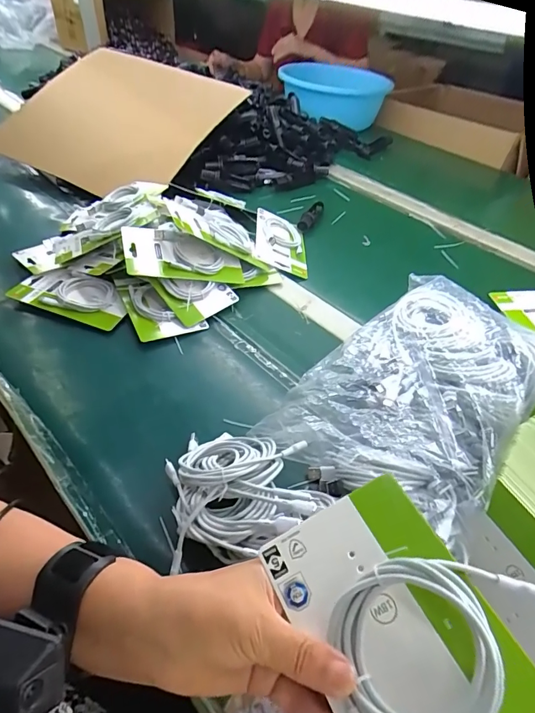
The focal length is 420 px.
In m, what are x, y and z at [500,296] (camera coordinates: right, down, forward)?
(0.375, -0.096, 0.677)

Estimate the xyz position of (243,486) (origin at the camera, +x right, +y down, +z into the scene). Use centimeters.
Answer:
(-2.2, 11.6, 37.7)

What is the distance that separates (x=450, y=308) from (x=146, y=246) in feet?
1.402

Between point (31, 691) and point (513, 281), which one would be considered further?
point (513, 281)

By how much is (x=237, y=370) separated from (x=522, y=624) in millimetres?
387

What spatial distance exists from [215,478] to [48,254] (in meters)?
0.542

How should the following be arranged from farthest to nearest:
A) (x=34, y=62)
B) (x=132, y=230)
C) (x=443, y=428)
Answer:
(x=34, y=62), (x=132, y=230), (x=443, y=428)

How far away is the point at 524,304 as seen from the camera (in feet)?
2.176

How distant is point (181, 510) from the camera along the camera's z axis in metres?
0.381

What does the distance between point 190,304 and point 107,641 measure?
0.445 m

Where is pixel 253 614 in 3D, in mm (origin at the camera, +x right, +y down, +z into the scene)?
(-8, 138, 225)

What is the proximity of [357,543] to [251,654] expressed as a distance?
0.084 meters

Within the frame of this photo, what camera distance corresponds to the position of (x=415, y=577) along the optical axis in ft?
0.738

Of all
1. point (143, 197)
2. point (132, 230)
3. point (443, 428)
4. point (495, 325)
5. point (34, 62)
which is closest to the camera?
point (443, 428)

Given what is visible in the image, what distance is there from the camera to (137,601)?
0.237m

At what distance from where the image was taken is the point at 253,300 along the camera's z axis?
26.09 inches

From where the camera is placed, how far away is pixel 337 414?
0.396m

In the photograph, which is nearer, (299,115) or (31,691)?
(31,691)

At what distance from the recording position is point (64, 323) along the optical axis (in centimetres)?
61.9

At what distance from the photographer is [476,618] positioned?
207 mm

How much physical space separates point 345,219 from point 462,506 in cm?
68.2

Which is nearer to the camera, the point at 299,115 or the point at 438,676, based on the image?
the point at 438,676

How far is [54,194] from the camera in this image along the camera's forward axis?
873mm
